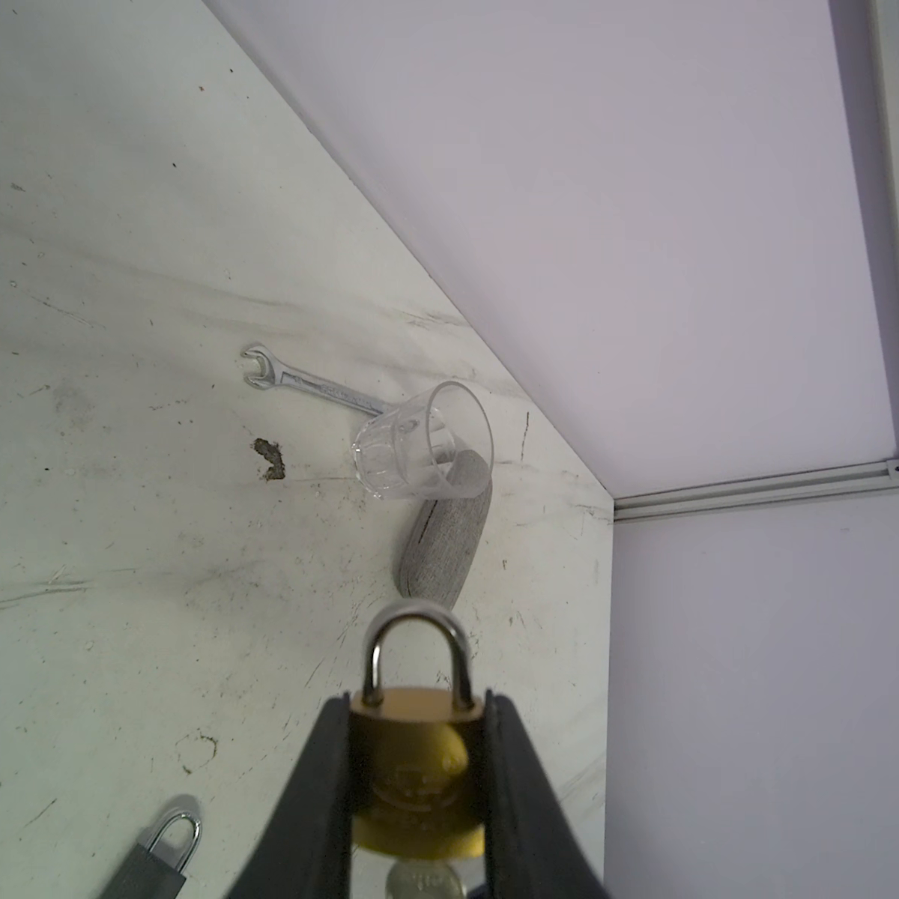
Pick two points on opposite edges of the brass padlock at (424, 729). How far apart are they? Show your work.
True size ~ 2.2 cm
Edge pixels: (349, 731), (481, 729)
Size in pixels = sqrt((481 - 349)**2 + (731 - 729)**2) = 132 px
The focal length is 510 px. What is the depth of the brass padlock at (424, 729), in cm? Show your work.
Depth = focal length * true size / size in pixels = 510 * 2.2 / 132 = 8.5 cm
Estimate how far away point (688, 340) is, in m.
0.567
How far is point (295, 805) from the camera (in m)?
0.066
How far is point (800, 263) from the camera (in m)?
0.471
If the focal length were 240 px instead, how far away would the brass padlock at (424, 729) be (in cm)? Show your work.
Depth = focal length * true size / size in pixels = 240 * 2.2 / 132 = 4.0 cm
